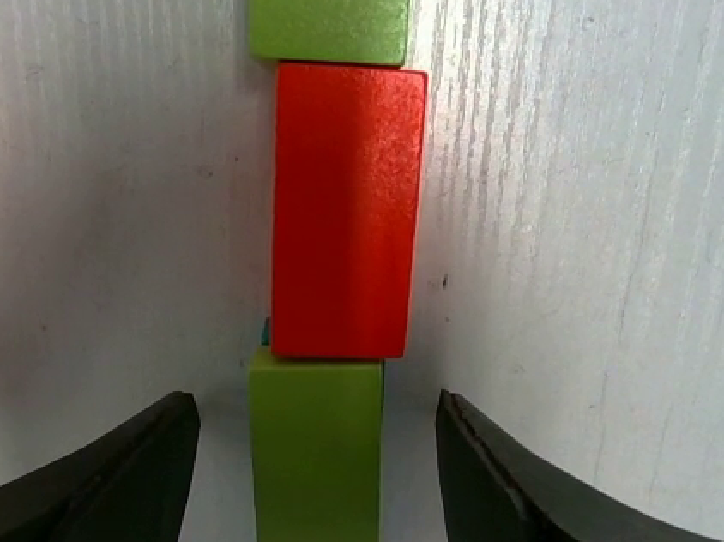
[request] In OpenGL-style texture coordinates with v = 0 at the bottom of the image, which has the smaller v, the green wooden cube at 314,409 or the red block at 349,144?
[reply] the green wooden cube
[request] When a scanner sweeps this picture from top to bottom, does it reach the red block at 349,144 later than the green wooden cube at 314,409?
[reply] no
